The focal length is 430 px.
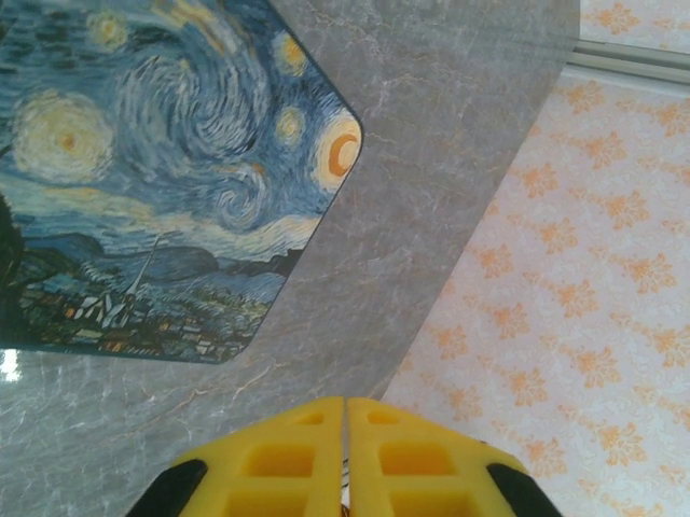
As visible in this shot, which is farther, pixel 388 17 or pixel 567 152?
pixel 567 152

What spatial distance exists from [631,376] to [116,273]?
0.623m

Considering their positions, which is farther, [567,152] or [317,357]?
[567,152]

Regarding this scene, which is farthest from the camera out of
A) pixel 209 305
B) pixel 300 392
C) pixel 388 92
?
pixel 300 392

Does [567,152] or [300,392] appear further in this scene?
[567,152]

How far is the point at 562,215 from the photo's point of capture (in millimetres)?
622

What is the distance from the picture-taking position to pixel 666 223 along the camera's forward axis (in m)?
0.558

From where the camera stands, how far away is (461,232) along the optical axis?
577mm

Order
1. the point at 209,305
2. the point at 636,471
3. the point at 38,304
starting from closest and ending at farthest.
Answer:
the point at 38,304 < the point at 209,305 < the point at 636,471

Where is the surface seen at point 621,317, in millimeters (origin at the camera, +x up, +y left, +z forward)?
(-77, -376, 561)

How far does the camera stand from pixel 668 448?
1.676ft

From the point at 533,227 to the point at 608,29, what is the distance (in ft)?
0.956

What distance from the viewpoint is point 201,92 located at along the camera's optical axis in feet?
0.419

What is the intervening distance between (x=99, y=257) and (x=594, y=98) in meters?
0.722

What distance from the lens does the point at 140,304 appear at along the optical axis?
14.5 cm

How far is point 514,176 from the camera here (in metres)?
0.666

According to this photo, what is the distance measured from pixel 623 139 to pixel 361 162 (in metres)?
0.483

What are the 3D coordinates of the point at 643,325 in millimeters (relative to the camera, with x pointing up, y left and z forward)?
(-87, -396, 548)

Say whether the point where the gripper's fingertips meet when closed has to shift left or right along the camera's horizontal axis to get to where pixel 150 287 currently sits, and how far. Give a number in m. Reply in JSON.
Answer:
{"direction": "left", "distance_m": 0.066}

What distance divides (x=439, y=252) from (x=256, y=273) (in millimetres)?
398

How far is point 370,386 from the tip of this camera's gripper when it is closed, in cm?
49.9

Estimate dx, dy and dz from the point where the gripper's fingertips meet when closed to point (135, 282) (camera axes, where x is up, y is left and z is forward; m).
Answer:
(0.027, 0.069, 0.047)

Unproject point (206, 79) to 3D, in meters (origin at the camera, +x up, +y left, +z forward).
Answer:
(0.054, 0.040, 0.127)

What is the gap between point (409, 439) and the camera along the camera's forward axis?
71 millimetres

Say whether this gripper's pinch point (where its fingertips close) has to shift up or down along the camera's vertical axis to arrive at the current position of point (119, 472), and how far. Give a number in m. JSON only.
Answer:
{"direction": "down", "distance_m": 0.108}

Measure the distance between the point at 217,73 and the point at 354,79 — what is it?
0.580 ft

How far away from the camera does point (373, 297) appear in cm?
45.8
